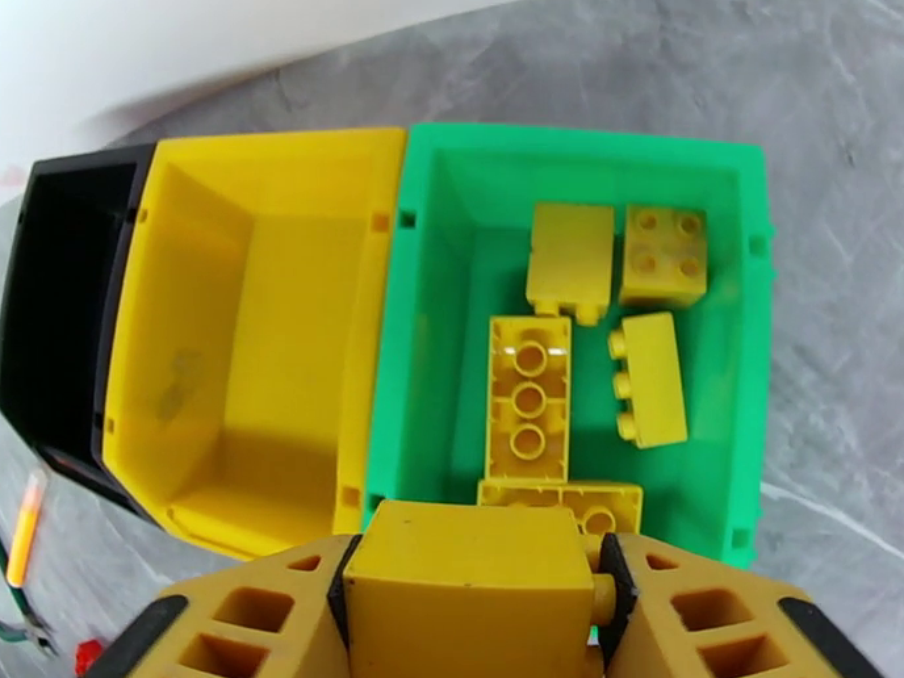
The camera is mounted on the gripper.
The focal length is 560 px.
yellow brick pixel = (465, 561)
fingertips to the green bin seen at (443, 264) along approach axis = 0.12 meters
